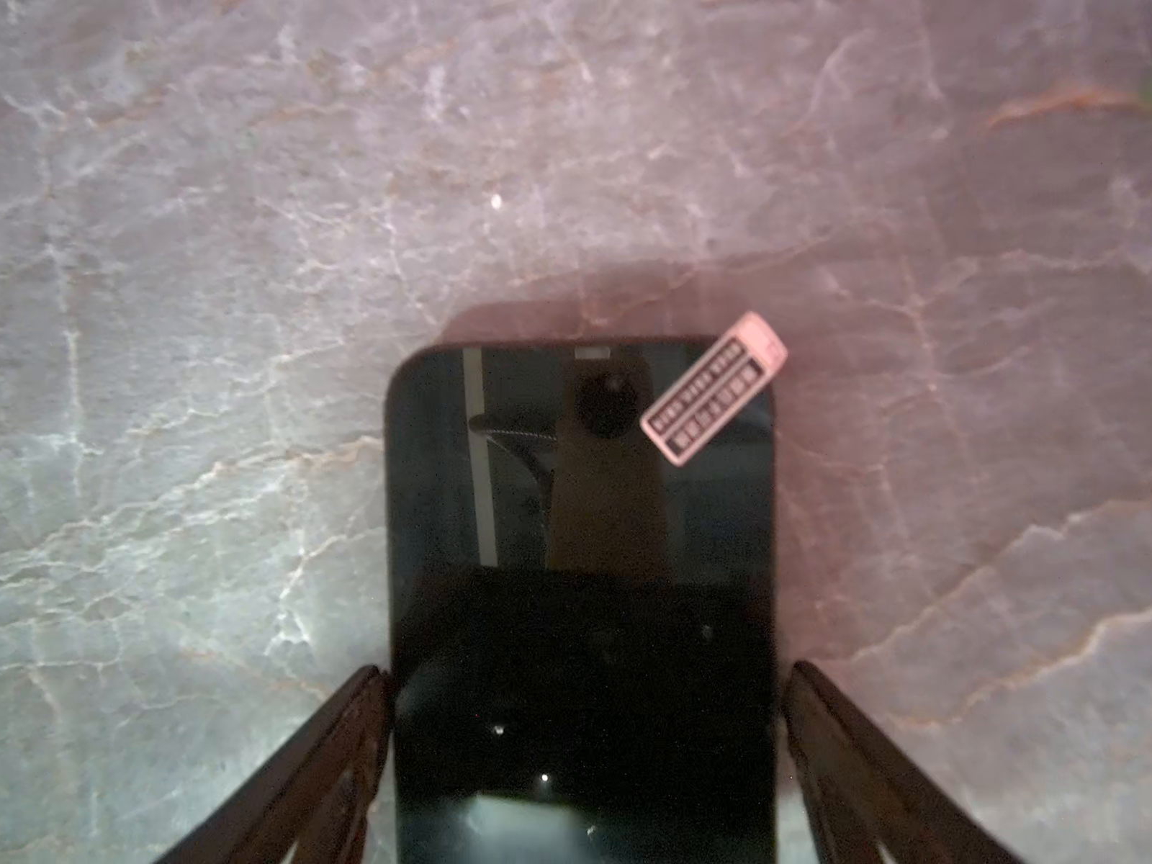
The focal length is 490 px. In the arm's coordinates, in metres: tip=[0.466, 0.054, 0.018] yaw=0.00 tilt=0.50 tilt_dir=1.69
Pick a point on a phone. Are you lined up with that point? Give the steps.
Phone: at (582, 562)
Where the gripper would land: (571, 697)
Offset right in the picture ≈ 0.003 m
Offset up in the picture ≈ 0.026 m
Picture right, in the arm's axes = (cos(yaw), sin(yaw)) = (cos(0.00), sin(0.00)) = (1.000, 0.000)
Picture up, in the arm's axes = (-sin(yaw), cos(yaw)) = (0.000, 1.000)
Move = offset right × picture right + offset up × picture up = 0.003 × (1.000, 0.000) + 0.026 × (0.000, 1.000) = (0.003, 0.026) m
Goal = tip + move = (0.466, 0.054) + (0.003, 0.026) = (0.469, 0.080) m
Distance to move = √(0.003² + 0.026²) = 0.026 m
Lined up (within 0.02 m)? 0.026 ≥ 0.02, so no
